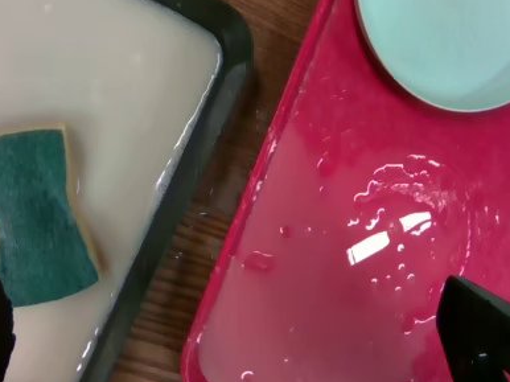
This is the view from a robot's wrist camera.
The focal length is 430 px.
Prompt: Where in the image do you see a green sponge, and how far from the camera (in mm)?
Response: (29, 217), 233 millimeters

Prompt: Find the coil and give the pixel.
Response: I can't spot any coil.

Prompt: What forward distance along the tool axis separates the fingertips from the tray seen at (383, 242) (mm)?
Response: The remaining forward travel before the fingers are even with the tray seen at (383, 242) is 175 millimeters.

